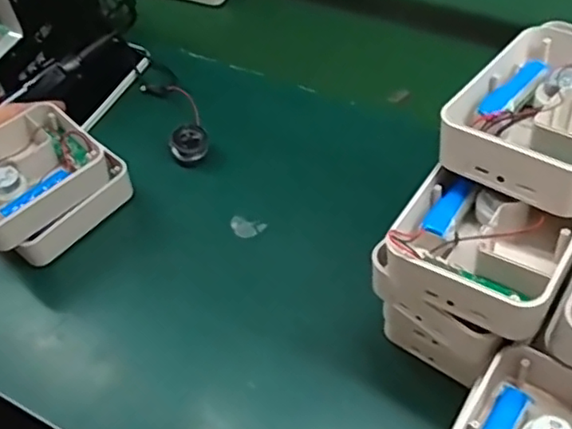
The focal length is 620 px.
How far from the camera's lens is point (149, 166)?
25.17 inches

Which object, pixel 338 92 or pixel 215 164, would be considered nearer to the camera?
pixel 215 164

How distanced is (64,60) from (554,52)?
1.590 feet

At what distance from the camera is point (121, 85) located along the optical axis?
712 mm

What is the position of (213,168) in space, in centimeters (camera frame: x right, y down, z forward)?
(-7.5, -4.7, 63.4)

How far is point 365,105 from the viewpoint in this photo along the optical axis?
0.712 m

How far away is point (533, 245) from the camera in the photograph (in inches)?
15.95

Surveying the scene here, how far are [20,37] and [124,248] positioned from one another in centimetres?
26.8

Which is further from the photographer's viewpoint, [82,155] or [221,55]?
[221,55]

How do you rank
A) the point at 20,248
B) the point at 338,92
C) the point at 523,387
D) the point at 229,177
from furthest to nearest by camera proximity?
the point at 338,92 → the point at 229,177 → the point at 20,248 → the point at 523,387

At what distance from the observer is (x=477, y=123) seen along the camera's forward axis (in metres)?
0.409

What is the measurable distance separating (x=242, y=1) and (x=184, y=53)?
140 mm

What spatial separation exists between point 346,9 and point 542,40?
389 mm

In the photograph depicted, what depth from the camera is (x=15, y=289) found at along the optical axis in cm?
57.6

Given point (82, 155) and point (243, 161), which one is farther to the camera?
point (243, 161)

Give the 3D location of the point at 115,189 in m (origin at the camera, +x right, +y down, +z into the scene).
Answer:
(-0.167, -0.025, 0.596)

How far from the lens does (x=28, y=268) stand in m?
0.577

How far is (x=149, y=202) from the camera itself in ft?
2.014

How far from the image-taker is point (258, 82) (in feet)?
2.352

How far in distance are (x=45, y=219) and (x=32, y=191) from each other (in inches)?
1.09

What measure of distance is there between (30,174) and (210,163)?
0.176m

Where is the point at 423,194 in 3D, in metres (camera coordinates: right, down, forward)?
(0.090, -0.013, 0.410)

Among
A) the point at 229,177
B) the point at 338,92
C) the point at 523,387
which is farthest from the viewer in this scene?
the point at 338,92
